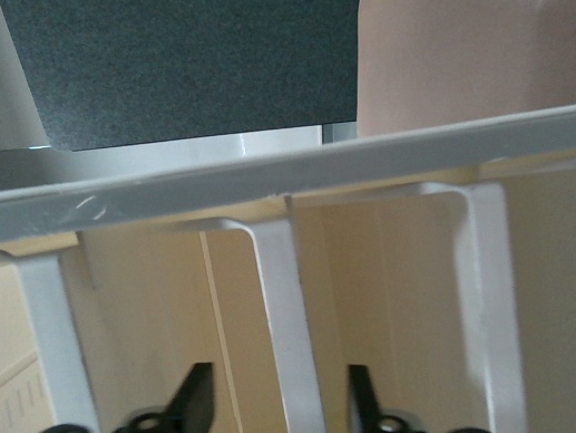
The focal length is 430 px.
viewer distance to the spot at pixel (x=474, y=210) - 13 cm
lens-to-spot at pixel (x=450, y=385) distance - 17 cm
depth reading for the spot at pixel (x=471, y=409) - 15 cm
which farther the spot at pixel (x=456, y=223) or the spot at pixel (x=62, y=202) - the spot at pixel (x=456, y=223)
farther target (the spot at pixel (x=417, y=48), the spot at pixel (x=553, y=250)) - the spot at pixel (x=417, y=48)
